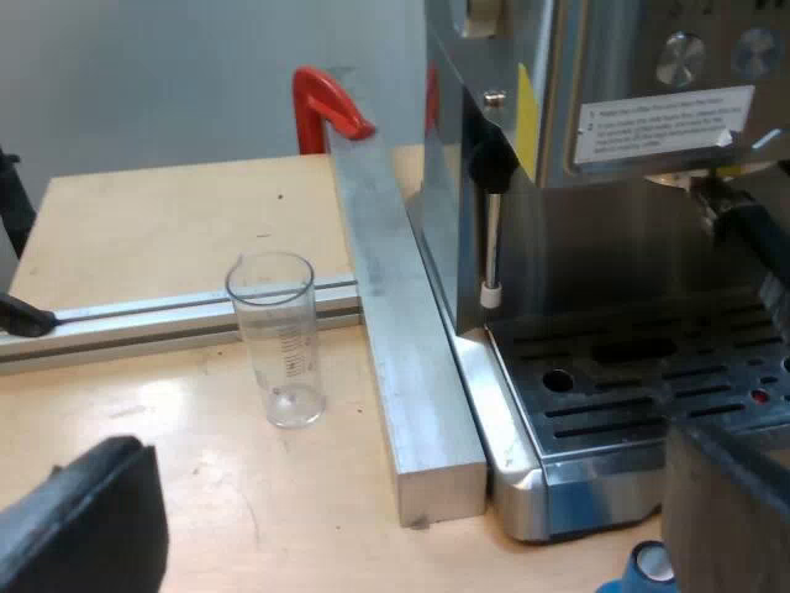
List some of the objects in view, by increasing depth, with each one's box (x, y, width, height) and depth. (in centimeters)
1. black portafilter: [689, 175, 101, 115]; 33.0 cm
2. rectangular metal bar: [327, 69, 159, 456]; 41.5 cm
3. silver espresso machine: [410, 0, 380, 541]; 43.9 cm
4. clear measuring cup: [226, 252, 100, 175]; 46.6 cm
5. rectangular metal bar: [0, 279, 360, 95]; 53.5 cm
6. red clamp: [293, 67, 82, 87]; 73.1 cm

